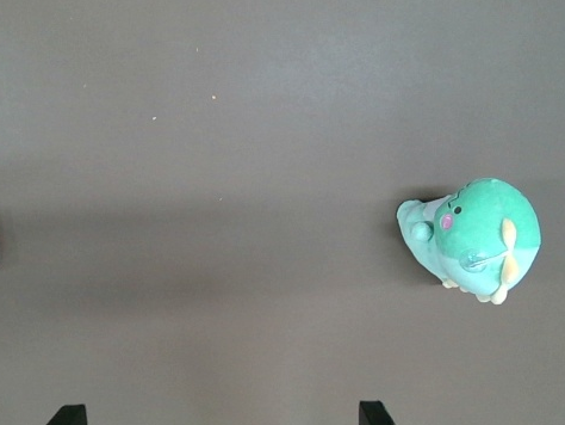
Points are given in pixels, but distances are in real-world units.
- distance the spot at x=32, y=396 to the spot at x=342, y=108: 631 mm
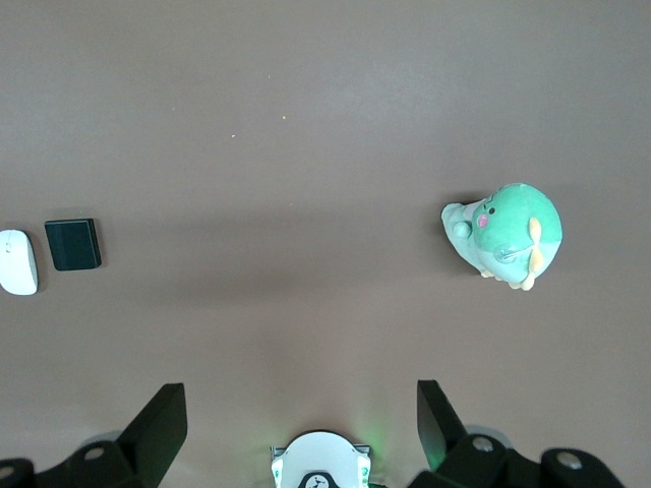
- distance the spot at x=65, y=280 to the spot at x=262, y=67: 486 mm
